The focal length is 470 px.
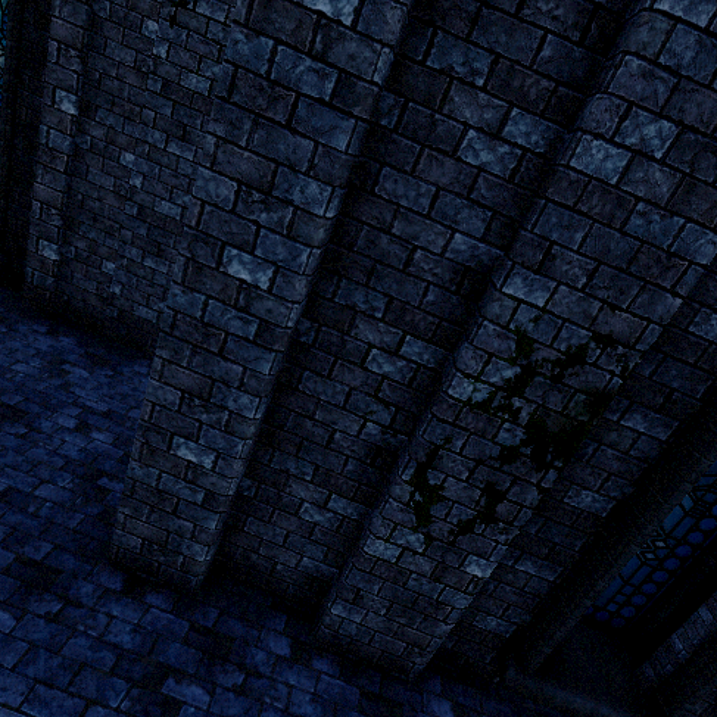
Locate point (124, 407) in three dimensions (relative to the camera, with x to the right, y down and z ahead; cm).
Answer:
(-289, 60, 584)

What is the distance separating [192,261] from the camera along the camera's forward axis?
9.70 feet

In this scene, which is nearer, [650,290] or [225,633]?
[650,290]

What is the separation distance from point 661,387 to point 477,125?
2111 mm

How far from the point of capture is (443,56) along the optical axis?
2628 mm

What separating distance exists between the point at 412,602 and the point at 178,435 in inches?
89.5

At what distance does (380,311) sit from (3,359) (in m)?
5.16

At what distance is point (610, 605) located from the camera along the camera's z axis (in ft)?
14.7

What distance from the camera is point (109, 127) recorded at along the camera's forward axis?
588 cm

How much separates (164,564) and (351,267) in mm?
2956

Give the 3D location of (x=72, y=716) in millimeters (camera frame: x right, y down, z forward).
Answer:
(-1857, 2327, 3089)

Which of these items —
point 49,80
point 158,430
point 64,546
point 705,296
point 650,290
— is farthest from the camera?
point 49,80

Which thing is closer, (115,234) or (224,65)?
(224,65)

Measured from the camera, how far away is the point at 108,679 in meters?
3.33

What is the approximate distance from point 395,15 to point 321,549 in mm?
3835

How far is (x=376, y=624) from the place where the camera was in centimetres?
395

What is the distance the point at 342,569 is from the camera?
13.3 feet

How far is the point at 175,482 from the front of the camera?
11.9 ft

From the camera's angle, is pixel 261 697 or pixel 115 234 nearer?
pixel 261 697

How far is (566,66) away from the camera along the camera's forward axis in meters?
2.58

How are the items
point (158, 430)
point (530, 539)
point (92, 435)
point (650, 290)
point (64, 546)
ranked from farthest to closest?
point (92, 435) → point (64, 546) → point (530, 539) → point (158, 430) → point (650, 290)

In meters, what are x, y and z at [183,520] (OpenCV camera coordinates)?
(-1.40, 1.29, 3.78)

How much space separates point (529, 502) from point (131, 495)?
9.93ft
